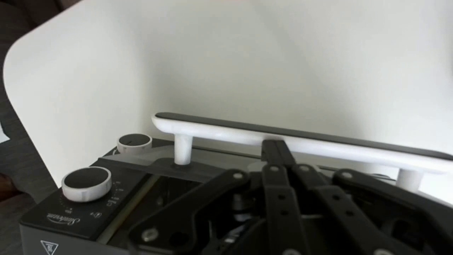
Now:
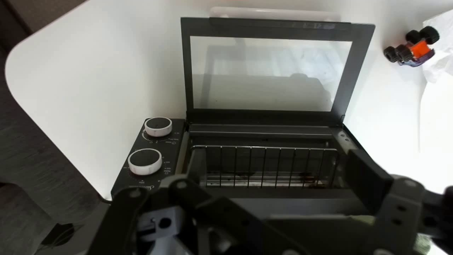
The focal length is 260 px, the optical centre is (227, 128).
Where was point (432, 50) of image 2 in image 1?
out of view
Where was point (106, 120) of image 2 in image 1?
[91, 133]
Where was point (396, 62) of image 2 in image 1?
out of view
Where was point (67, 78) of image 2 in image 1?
[58, 80]
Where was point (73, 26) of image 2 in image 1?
[71, 24]
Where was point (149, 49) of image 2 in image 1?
[145, 55]
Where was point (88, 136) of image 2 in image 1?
[71, 149]
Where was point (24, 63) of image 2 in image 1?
[20, 60]
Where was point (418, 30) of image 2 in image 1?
out of view
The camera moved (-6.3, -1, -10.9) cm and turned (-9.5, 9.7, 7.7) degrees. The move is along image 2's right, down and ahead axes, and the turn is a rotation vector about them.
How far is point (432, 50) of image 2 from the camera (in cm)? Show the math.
Same point in image 1: out of view, so can't triangulate
Estimated depth ≈ 39.0 cm
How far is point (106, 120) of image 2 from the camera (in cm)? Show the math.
Same point in image 1: (91, 133)
Lens distortion: small
With the camera's turn undone = (91, 133) rotated by (9.5, -9.7, -7.7) degrees = (27, 111)
Shift in x = 27 − 106 = -79 px
Pixels from centre = 27 − 227 = -200 px
Depth = (focal length × move right − pixels from centre × move ahead) ÷ shift = (260 × (-6.3) − (-200) × (-10.9)) ÷ (-79) = (-1638 − 2180) ÷ (-79) = -3818 ÷ (-79) = 48.3 cm
